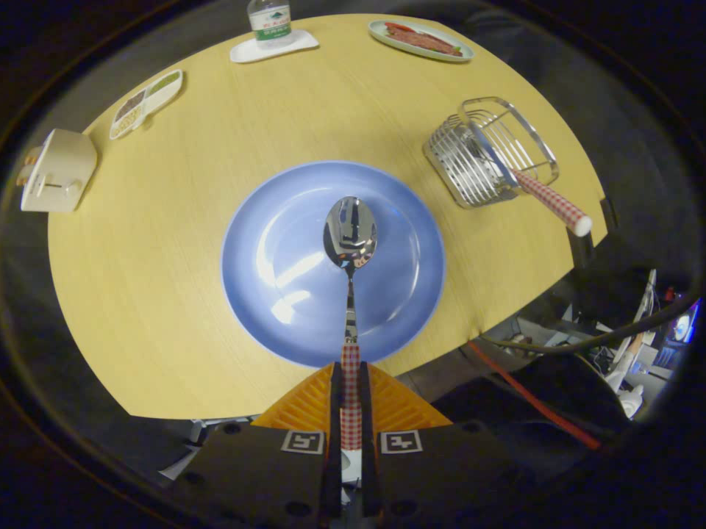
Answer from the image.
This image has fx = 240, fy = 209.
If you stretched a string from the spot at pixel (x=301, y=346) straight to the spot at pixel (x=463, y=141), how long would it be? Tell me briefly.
Close to 28.2 cm.
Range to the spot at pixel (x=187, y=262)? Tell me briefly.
It's roughly 22.5 cm from the lens.
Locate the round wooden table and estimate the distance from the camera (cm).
(x=159, y=323), 23.2 cm
